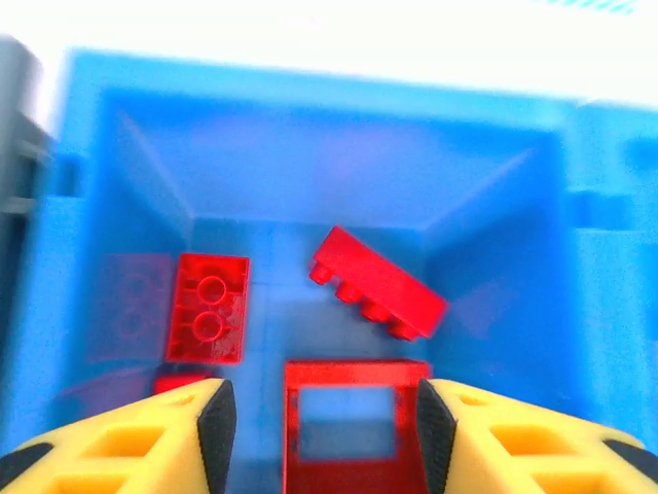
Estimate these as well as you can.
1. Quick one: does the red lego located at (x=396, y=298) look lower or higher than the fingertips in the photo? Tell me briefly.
The red lego located at (x=396, y=298) is higher in the photo.
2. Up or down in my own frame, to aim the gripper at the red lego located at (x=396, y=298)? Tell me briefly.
Shift down.
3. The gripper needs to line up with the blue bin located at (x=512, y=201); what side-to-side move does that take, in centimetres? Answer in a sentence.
Laterally, the blue bin located at (x=512, y=201) lies away from the gripper tips by 7 centimetres to the right.
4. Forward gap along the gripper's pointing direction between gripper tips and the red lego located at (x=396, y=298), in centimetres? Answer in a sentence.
The along-axis distance from the fingertips to the red lego located at (x=396, y=298) works out to 9 centimetres.
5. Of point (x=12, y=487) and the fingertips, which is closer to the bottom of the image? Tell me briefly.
Point (x=12, y=487) is closer to the bottom edge than the fingertips.
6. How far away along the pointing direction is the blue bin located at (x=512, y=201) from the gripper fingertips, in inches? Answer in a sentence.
Moving straight along its axis, the tool tip reaches the level of the blue bin located at (x=512, y=201) after 3 inches.
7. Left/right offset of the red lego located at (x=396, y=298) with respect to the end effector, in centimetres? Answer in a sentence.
The lateral shift required before the jaws line up with the red lego located at (x=396, y=298) is 3 centimetres to the right.
